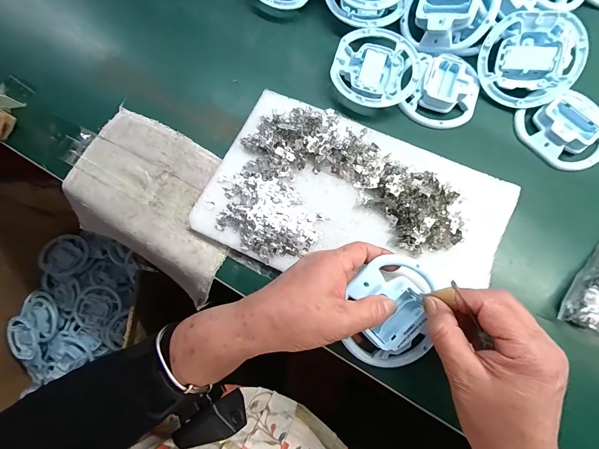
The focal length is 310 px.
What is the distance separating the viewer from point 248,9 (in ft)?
1.306

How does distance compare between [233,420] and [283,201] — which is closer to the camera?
[233,420]

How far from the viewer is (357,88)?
36.0cm

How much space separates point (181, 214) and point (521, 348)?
30.9 centimetres

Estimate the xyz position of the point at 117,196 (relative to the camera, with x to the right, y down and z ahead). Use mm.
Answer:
(-201, -31, 329)

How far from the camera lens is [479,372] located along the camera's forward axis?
21.6 centimetres

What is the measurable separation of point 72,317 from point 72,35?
66.0cm

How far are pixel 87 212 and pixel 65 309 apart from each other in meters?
0.555

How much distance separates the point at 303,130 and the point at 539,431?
304 millimetres

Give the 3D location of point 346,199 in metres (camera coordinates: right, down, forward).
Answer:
(0.051, -0.028, 0.331)

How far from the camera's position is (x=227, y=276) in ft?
1.036

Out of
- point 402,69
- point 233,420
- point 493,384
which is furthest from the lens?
point 402,69

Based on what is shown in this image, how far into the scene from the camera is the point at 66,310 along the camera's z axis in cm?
74.8

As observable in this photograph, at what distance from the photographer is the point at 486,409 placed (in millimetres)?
209

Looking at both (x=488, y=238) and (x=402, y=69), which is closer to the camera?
(x=488, y=238)

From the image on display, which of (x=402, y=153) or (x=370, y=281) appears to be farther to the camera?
(x=402, y=153)

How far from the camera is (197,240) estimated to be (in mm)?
318

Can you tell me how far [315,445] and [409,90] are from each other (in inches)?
16.99

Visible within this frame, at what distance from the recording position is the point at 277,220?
31.5 cm

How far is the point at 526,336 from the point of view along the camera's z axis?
0.693 feet

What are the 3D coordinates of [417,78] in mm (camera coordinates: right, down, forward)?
(136, -169, 357)

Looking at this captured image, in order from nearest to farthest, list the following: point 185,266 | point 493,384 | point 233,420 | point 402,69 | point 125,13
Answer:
point 493,384 → point 233,420 → point 185,266 → point 402,69 → point 125,13

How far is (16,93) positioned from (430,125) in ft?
1.723
